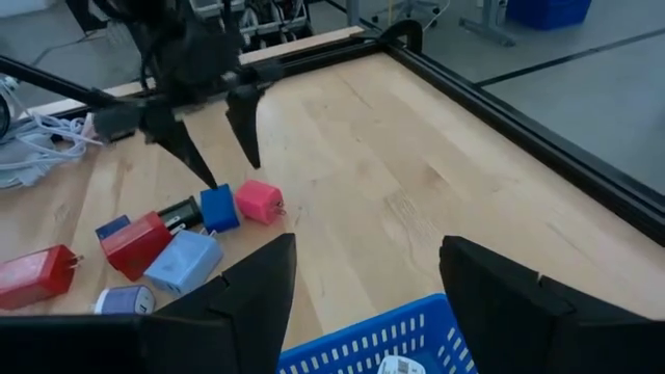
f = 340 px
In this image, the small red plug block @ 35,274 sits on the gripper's left.
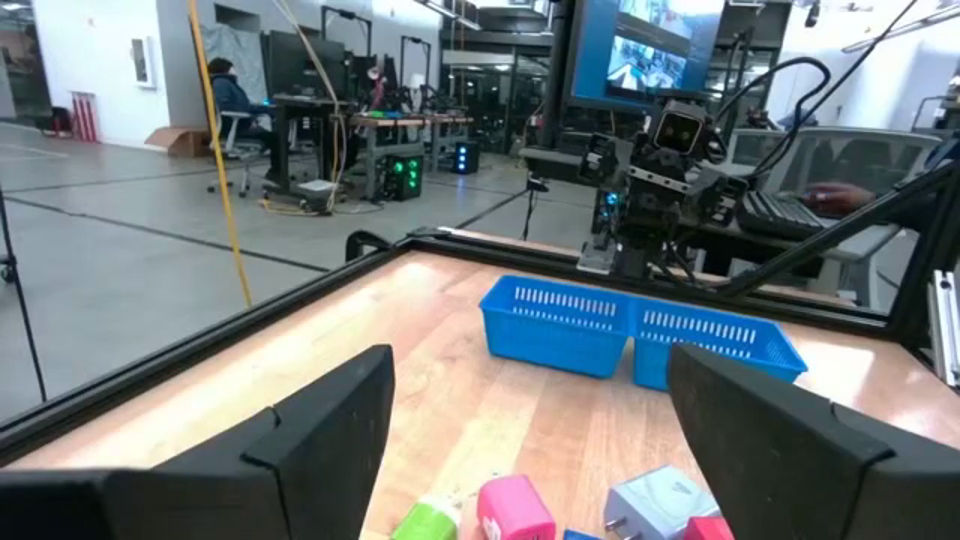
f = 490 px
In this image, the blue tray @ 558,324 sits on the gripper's right.
